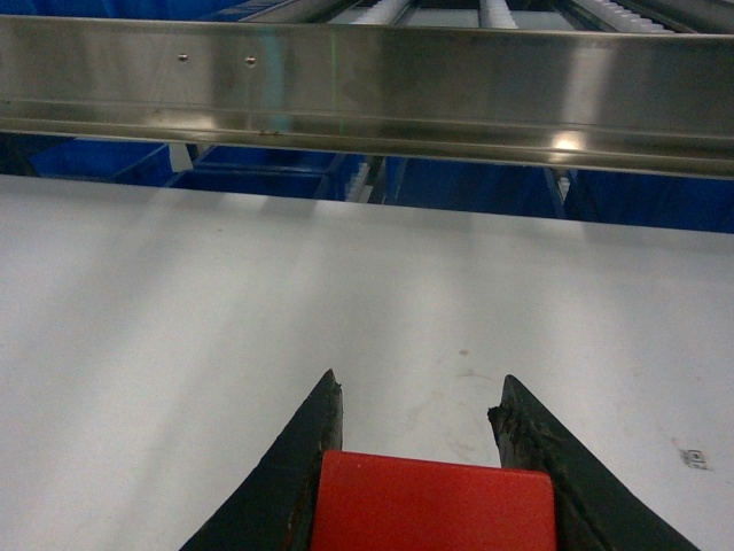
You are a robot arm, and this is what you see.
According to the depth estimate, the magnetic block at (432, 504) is 6.3 cm from the camera.
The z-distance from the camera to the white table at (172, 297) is 40.2 cm.
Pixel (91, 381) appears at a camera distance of 34.4 cm.
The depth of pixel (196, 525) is 27.2 cm.
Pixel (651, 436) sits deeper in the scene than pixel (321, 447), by 23.1 cm.
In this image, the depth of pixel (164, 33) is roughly 35.6 cm.
